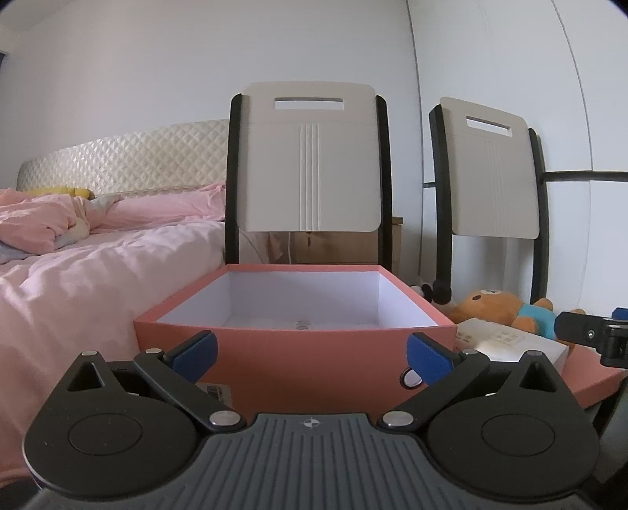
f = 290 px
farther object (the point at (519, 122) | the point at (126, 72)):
The point at (126, 72)
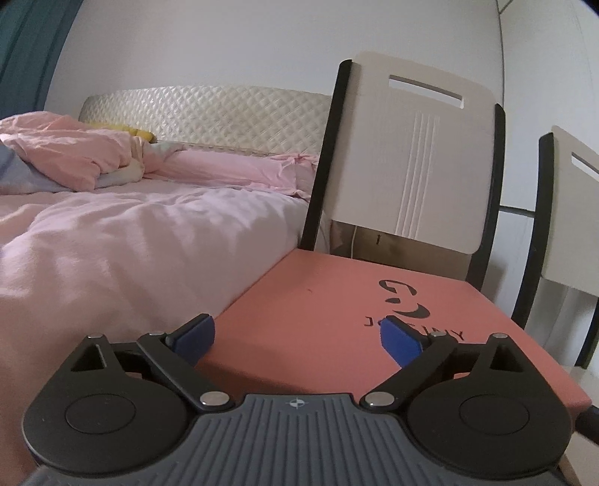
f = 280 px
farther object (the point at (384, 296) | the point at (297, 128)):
The point at (297, 128)
